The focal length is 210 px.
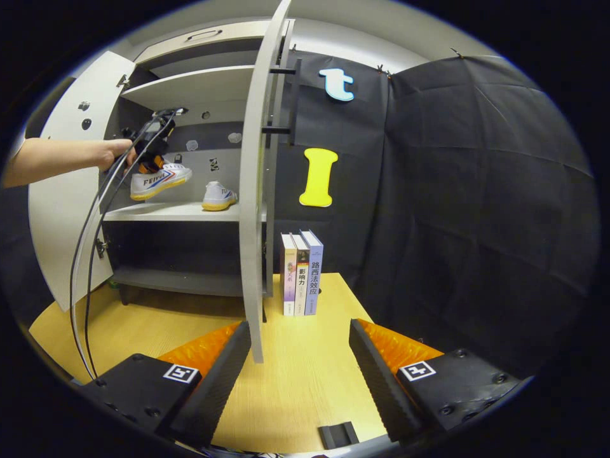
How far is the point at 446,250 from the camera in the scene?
2.072ft

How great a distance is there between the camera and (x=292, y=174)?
82.6 centimetres

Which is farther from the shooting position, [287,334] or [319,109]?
[319,109]

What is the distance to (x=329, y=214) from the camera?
93.4 cm

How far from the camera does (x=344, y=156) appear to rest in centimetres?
88.3

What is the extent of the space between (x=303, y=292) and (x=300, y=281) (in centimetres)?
4.1

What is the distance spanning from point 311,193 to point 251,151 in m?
0.716

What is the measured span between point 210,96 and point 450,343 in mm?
1371

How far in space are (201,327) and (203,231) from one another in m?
0.416

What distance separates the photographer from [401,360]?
0.075 m

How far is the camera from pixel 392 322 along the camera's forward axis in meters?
0.840

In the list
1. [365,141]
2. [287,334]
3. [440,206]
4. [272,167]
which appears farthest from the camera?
[365,141]

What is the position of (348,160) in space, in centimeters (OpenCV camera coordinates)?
(20.7, -36.5, 89.4)

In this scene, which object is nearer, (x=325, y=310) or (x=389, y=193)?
(x=325, y=310)

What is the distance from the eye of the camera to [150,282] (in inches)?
16.18

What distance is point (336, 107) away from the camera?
80.9 centimetres

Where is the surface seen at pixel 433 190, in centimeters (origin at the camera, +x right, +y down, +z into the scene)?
(51.7, -17.8, 68.3)

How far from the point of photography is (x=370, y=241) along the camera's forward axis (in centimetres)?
104.9

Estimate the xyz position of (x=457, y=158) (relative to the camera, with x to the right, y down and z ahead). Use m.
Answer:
(0.572, -0.304, 0.555)

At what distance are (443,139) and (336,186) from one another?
0.550m

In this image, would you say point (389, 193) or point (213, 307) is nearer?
point (213, 307)

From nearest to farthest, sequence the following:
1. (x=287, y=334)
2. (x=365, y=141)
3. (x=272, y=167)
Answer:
1. (x=272, y=167)
2. (x=287, y=334)
3. (x=365, y=141)

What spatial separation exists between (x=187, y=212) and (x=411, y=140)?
3.081 feet
